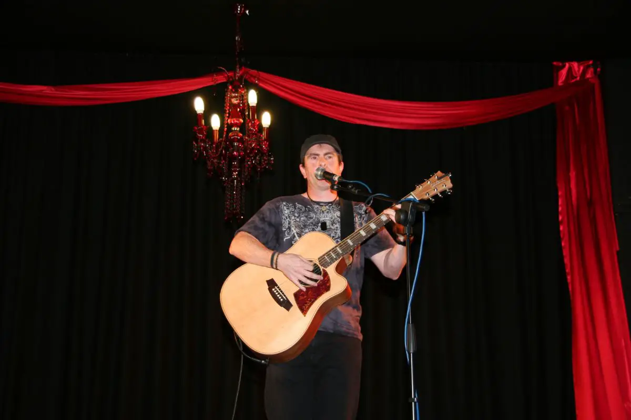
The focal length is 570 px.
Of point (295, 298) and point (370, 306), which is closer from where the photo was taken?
point (295, 298)

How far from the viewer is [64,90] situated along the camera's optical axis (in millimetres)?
4688

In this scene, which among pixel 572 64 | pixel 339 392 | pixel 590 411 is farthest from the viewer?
pixel 572 64

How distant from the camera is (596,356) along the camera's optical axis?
4.53 m

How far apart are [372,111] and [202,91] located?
1512 mm

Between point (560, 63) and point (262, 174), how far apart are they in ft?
9.70

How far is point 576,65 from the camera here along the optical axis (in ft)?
17.2

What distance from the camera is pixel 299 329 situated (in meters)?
2.57

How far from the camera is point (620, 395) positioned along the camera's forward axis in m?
4.38

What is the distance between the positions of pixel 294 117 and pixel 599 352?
3184 millimetres

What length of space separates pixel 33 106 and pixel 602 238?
4965mm

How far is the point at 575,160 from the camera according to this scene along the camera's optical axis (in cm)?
498

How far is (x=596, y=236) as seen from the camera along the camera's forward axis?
4.77 m

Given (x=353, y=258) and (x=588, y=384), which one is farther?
(x=588, y=384)

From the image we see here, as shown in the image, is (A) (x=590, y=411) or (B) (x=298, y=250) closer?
(B) (x=298, y=250)

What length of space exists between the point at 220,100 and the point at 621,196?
3576 mm

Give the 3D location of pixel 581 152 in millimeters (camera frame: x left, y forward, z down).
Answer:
(-2320, 4949, -502)

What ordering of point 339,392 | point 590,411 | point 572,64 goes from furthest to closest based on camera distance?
point 572,64 → point 590,411 → point 339,392

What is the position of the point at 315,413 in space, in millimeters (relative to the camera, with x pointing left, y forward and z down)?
(-1, 2564, 920)

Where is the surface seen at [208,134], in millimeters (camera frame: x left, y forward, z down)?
(889, 4719, -627)

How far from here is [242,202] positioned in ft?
15.7

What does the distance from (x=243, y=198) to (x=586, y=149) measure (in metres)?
3.00

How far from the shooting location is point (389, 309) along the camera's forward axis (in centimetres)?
479
